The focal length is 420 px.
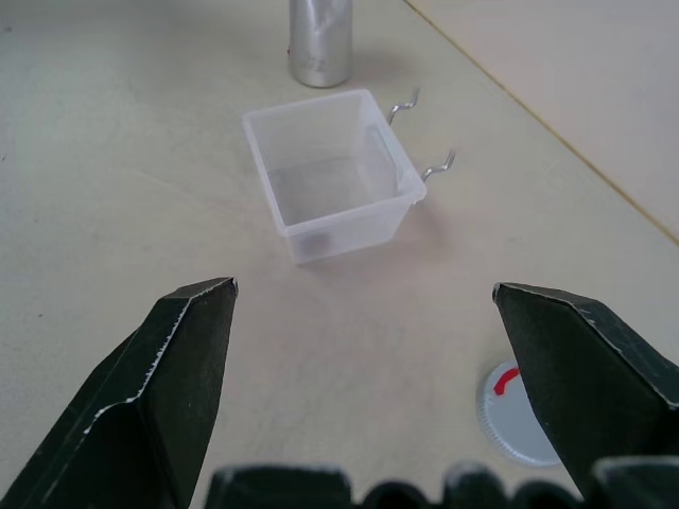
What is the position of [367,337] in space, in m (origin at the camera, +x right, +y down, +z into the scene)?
(0.017, 0.042, 0.208)

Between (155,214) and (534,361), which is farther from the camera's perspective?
(155,214)

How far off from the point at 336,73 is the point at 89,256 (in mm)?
215

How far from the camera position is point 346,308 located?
0.22 meters

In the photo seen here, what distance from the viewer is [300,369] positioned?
197 millimetres

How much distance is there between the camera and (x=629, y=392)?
0.06m

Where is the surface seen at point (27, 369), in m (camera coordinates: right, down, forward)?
(-0.145, 0.055, 0.195)

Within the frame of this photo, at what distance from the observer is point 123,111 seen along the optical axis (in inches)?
11.38

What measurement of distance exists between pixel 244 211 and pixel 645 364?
214 millimetres

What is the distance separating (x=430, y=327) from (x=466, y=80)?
0.724ft

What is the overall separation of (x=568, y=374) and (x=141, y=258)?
211 millimetres

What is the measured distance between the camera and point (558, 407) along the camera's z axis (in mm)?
79

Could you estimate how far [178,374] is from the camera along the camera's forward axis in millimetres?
68

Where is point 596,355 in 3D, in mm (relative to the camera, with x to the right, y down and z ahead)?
(43, 17, 68)

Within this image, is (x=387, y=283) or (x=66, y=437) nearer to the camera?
(x=66, y=437)

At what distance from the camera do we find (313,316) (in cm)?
21.3

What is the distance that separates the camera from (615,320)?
72 mm

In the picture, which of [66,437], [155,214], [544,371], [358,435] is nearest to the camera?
[66,437]

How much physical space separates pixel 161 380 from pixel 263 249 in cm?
17.3

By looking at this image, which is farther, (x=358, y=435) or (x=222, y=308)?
(x=358, y=435)

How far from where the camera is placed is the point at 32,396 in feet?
0.62

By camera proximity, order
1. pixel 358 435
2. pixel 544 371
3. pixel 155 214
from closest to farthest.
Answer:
1. pixel 544 371
2. pixel 358 435
3. pixel 155 214

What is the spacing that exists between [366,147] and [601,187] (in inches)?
6.24
